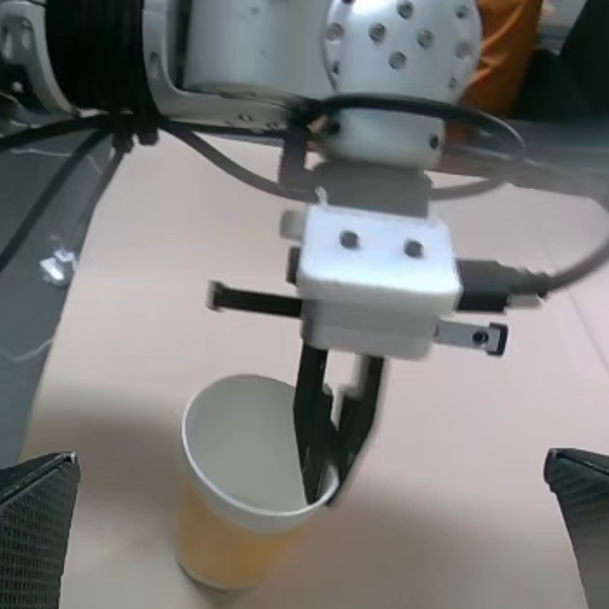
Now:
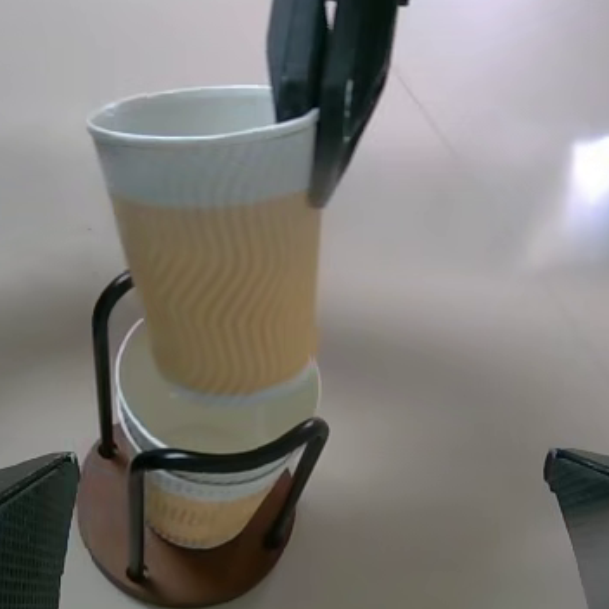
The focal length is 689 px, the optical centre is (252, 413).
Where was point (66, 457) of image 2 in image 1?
on the gripper
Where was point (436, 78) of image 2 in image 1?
out of view
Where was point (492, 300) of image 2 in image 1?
out of view
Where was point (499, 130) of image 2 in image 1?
out of view
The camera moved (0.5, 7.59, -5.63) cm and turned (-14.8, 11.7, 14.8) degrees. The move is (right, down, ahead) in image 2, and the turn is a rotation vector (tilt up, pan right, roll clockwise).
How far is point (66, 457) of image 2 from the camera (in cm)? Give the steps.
Match in image 1: it moves with the camera, so can't triangulate
Depth ≈ 10.1 cm
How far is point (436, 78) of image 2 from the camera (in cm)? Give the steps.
Match in image 1: out of view, so can't triangulate
Depth ≈ 56.0 cm
